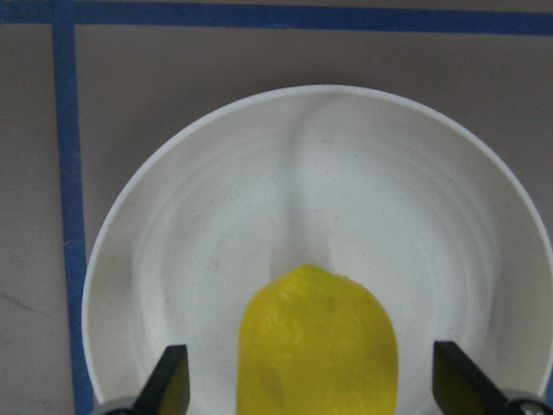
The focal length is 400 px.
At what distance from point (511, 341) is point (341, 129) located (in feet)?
0.403

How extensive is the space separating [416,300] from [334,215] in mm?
57

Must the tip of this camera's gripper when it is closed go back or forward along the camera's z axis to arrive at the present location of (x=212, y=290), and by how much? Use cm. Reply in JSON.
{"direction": "forward", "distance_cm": 2.7}

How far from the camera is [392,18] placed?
175mm

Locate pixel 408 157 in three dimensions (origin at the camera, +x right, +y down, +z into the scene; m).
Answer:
(0.056, -0.022, 0.174)

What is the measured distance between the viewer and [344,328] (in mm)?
132

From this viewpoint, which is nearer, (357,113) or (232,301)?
(357,113)

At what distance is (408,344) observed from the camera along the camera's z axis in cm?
19.3

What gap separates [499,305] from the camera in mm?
184

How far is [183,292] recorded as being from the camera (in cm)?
18.7

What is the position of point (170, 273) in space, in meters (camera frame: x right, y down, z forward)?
(-0.049, 0.030, 0.185)

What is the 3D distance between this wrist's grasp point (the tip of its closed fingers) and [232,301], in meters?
0.046

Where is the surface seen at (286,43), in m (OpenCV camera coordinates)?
(0.004, -0.072, 0.176)

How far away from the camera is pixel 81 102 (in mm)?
179

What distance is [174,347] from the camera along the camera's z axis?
14.2 cm

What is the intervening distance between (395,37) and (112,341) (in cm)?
18.1

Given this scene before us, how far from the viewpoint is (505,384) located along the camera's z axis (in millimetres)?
182

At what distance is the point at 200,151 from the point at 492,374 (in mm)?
167

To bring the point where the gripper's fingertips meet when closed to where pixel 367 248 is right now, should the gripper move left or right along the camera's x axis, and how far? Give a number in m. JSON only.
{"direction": "right", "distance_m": 0.030}

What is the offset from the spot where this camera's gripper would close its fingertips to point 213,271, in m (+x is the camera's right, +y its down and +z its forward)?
(-0.042, -0.028, 0.026)

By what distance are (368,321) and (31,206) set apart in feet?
0.518

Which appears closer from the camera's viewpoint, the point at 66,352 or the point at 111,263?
the point at 111,263

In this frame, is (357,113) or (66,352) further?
(66,352)

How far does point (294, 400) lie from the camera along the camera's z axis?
130mm
